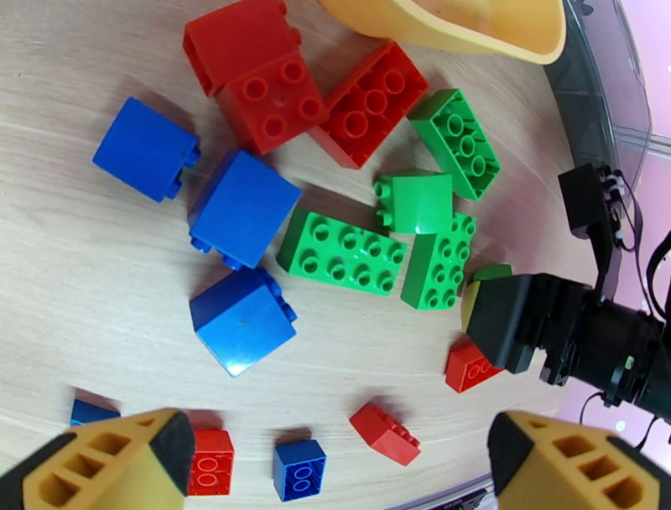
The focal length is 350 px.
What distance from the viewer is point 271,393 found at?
205mm

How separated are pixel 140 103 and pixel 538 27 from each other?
231 mm

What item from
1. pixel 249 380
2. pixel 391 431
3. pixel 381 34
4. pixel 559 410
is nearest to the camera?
pixel 381 34

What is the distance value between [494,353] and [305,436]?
14.2 centimetres

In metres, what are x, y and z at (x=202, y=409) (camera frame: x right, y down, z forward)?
(-0.082, 0.088, 0.187)

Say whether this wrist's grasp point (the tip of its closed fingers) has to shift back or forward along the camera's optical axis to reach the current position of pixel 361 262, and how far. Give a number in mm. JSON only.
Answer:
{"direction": "forward", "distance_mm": 92}

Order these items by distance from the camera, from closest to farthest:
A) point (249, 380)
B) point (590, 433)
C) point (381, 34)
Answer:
point (590, 433) → point (381, 34) → point (249, 380)

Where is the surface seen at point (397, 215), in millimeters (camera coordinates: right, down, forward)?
(32, -25, 187)

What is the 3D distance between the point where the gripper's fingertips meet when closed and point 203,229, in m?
0.09

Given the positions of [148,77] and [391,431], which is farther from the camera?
[391,431]

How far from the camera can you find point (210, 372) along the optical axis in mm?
182

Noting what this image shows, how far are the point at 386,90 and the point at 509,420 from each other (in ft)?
0.49

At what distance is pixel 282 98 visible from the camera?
12.1cm

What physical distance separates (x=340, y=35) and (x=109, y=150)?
0.13m

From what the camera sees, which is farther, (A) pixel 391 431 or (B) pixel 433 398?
(B) pixel 433 398

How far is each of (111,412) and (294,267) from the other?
0.14 metres

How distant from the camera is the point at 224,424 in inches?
7.74

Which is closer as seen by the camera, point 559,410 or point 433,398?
point 433,398

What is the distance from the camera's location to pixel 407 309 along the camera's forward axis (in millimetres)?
234

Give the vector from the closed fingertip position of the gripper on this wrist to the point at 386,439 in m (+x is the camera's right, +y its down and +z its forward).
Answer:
(0.031, 0.076, 0.134)

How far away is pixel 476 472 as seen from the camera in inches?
16.34

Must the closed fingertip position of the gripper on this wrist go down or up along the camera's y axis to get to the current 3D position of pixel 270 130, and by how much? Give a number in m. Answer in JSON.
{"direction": "up", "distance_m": 0.097}

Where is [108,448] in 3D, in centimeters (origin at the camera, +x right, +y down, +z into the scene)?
(-6.0, 4.9, 6.6)

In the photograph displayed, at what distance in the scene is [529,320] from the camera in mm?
184

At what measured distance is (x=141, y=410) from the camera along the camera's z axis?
0.550ft

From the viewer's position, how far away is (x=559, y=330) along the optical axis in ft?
0.55

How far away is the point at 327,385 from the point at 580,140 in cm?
31.6
